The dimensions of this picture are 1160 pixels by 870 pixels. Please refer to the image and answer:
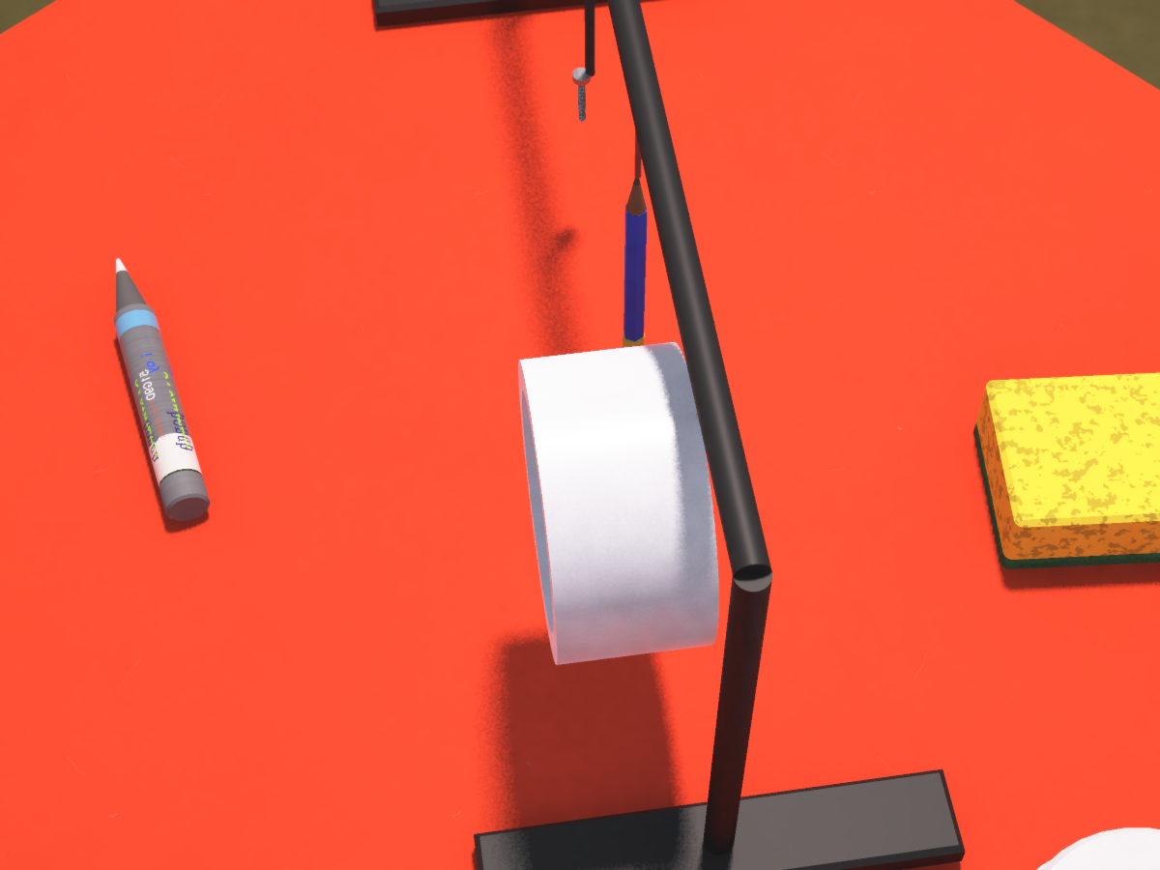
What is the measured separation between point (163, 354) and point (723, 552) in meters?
0.232

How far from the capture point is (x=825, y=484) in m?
0.726

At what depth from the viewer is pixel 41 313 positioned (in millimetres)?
776

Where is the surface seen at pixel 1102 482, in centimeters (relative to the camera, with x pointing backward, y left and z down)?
(-68.6, -18.7, 1.7)

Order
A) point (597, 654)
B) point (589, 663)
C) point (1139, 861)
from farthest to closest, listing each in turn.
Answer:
point (589, 663), point (597, 654), point (1139, 861)

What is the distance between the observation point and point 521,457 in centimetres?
73.4

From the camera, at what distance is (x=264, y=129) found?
833 millimetres

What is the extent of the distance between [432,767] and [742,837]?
0.361 ft

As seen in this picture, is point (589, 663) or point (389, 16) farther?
point (389, 16)

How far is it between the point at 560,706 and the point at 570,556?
14.3 cm

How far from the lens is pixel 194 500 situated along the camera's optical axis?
0.709 metres

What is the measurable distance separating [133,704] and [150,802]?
39 mm

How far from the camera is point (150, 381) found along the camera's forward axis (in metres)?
0.736

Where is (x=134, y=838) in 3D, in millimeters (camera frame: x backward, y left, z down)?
(-648, 151, 137)

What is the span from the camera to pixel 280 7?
2.873 feet

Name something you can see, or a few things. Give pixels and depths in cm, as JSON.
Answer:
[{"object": "pencil", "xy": [634, 267], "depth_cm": 66.1}, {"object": "marker", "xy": [158, 403], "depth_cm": 73.0}]

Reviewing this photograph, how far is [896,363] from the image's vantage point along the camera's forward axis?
75.8 centimetres

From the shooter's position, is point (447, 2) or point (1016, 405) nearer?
point (1016, 405)
